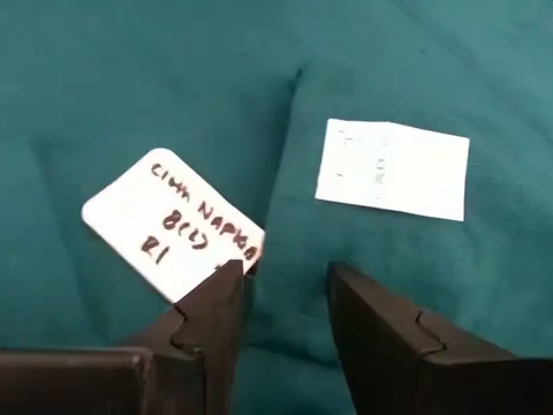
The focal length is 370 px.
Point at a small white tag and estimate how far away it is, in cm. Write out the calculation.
Location: (393, 165)
Edge pixels: (322, 156), (465, 178)
Size in pixels = sqrt((465 - 322)^2 + (178 - 156)^2) = 145 px
Actual size: about 4.2 cm
Depth = focal length * actual size / size in pixels = 370 * 4.2 / 145 = 10.7 cm
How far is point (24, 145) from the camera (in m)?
0.118
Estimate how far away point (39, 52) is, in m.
0.131
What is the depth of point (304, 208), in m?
0.111
